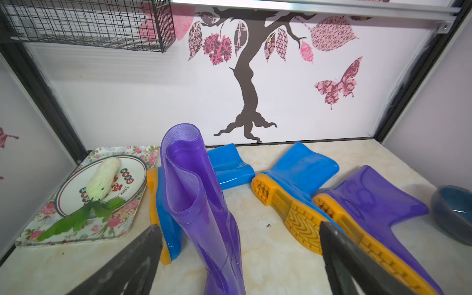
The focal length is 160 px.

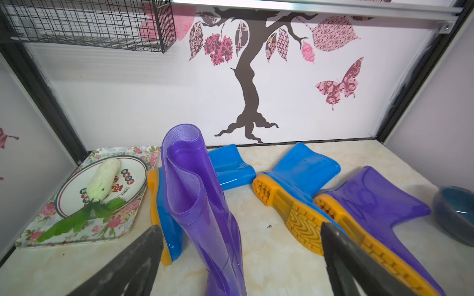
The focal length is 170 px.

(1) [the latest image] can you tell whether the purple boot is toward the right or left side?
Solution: Right
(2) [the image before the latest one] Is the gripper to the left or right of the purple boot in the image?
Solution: Left
